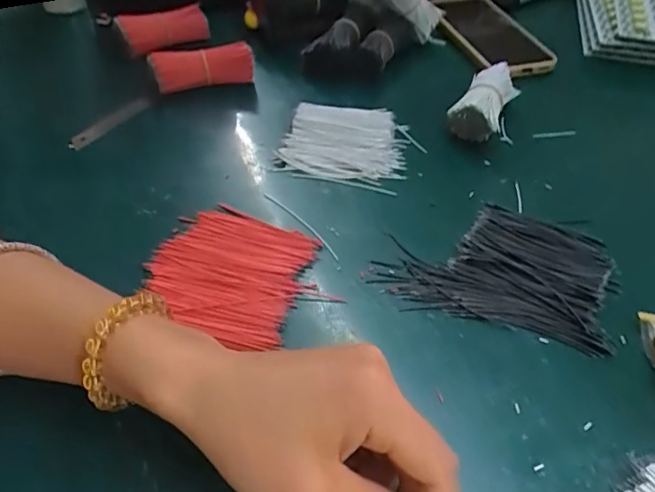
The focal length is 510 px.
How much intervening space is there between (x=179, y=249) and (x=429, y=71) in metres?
0.390

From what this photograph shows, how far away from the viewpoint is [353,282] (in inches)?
12.65

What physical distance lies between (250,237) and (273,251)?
0.018m

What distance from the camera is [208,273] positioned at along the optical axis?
307 millimetres

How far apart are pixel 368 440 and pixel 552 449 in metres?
0.120

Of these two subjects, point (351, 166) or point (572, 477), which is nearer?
point (572, 477)

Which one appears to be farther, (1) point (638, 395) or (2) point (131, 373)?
(1) point (638, 395)

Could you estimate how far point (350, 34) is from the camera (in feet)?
1.758

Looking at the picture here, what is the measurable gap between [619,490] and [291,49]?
449 mm

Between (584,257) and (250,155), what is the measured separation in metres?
0.248

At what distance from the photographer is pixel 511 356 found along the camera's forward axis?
0.287 m

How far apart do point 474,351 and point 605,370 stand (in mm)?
72

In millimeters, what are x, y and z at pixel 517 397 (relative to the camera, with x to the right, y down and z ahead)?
(100, 80, 267)

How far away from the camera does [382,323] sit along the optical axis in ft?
0.988

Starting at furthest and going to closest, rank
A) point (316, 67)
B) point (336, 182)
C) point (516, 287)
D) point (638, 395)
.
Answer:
point (316, 67)
point (336, 182)
point (516, 287)
point (638, 395)

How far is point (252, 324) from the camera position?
0.288 metres

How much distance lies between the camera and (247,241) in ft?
1.065

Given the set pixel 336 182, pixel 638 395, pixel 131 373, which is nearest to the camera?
pixel 131 373

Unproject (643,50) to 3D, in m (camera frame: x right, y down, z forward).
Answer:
(0.337, -0.209, 0.544)

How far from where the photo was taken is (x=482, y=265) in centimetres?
31.8

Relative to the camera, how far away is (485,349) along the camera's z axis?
0.946ft

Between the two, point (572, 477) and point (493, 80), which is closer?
point (572, 477)

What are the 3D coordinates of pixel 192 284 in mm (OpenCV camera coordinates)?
(-80, 23, 303)
